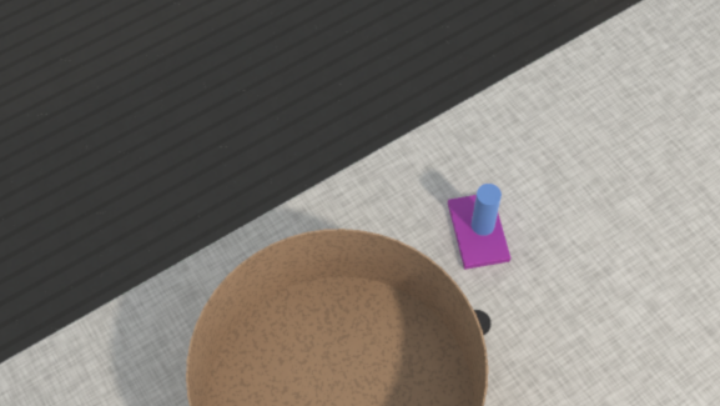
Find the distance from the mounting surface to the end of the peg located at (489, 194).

approx. 5.9 cm

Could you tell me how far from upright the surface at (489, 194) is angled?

approx. 90 degrees

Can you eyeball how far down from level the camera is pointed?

approx. 62 degrees

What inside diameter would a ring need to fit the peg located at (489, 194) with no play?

approx. 2.1 cm

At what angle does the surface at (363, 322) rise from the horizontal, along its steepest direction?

approx. 0 degrees

